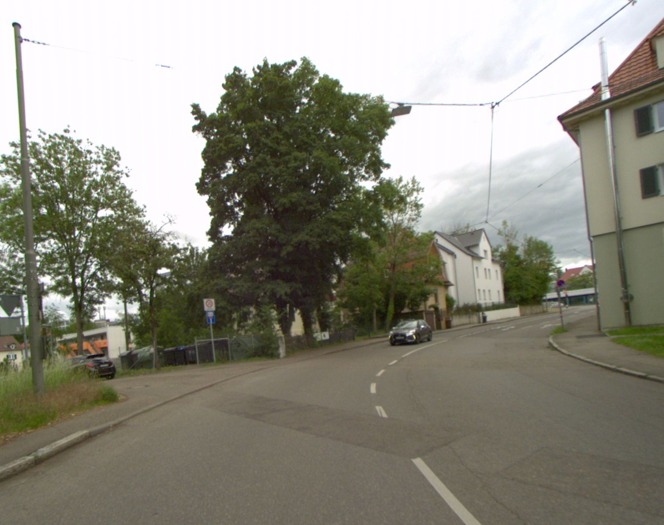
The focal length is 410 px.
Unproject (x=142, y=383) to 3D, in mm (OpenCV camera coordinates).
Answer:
(-7132, 4434, 14129)

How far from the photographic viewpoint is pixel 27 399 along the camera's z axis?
7222mm

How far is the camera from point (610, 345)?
17.7m

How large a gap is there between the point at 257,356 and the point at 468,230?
202 ft

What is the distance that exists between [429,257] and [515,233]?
4049 cm

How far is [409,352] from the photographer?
823 inches

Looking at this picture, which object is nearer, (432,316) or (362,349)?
(362,349)

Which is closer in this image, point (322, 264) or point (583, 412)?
point (583, 412)

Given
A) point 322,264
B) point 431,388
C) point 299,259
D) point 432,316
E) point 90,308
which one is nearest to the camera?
point 431,388

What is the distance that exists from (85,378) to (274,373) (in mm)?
6293

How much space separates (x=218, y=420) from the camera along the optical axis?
7.03m

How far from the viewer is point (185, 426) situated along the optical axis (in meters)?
6.58

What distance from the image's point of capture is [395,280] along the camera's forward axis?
38299mm

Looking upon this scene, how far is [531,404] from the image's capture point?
336 inches

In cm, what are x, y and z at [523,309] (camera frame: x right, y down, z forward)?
(2810, 754, 6655)

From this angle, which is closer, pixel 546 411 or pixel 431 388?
pixel 546 411

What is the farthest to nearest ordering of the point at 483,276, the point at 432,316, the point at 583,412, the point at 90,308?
the point at 483,276, the point at 432,316, the point at 90,308, the point at 583,412

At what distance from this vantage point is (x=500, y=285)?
211 feet

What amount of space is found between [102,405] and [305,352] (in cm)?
1529

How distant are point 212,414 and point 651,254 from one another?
22.7 meters

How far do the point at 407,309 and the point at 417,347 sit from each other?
23.1 metres

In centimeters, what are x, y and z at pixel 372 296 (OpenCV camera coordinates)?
(351, 327, 3964)

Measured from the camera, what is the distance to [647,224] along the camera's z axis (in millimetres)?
22389
